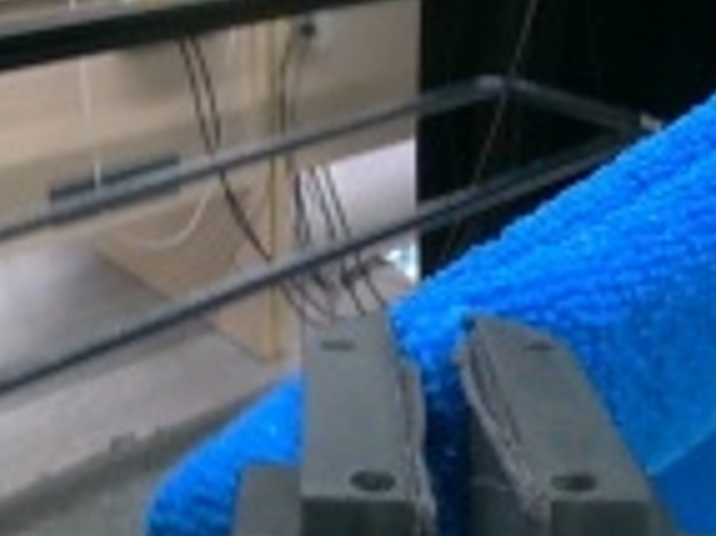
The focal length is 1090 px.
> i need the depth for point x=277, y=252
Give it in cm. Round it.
177 cm
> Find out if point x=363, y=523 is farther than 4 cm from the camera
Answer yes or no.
Yes
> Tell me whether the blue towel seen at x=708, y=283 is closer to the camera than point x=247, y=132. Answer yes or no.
Yes
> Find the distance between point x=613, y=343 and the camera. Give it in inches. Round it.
6 in
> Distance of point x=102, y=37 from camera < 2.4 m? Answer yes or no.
Yes
